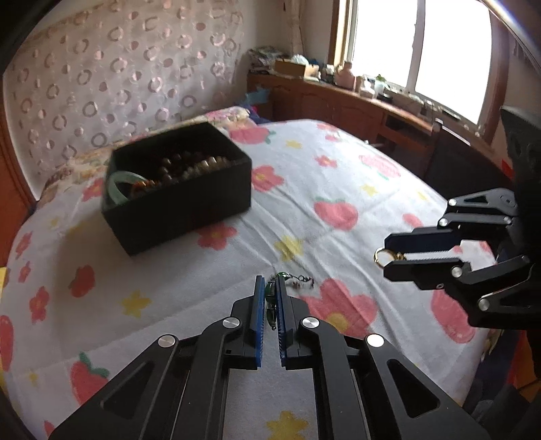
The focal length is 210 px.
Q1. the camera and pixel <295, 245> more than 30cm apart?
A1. nope

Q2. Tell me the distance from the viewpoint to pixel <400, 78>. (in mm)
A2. 1099mm

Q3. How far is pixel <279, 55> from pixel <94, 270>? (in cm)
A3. 226.8cm

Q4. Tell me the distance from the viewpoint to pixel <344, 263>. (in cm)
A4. 16.5cm

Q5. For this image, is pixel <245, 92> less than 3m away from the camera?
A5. yep

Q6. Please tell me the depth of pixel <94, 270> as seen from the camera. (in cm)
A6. 13.8cm

